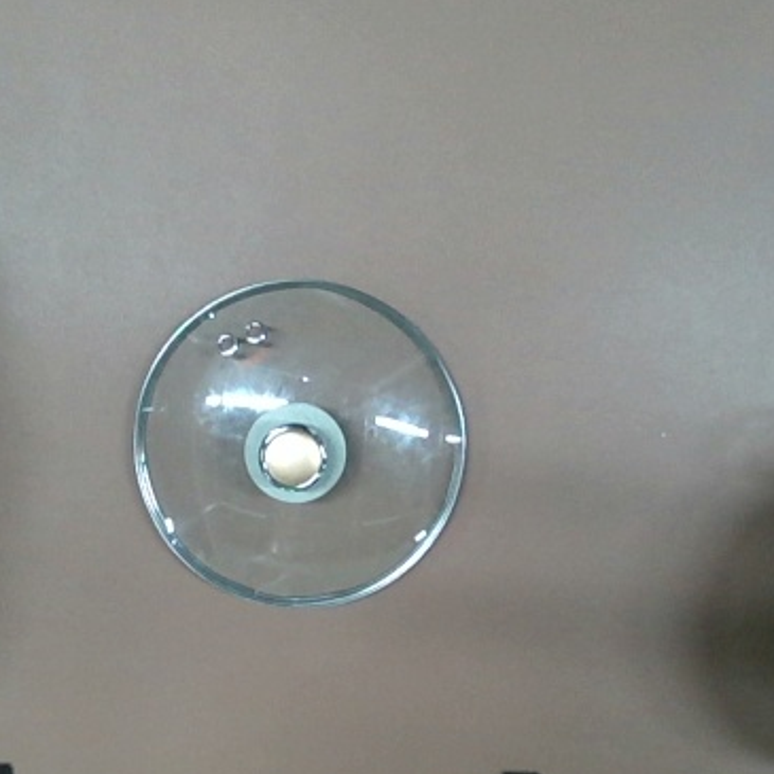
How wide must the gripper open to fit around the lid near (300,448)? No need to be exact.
0.24 meters.

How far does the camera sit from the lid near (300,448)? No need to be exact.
0.55 meters.

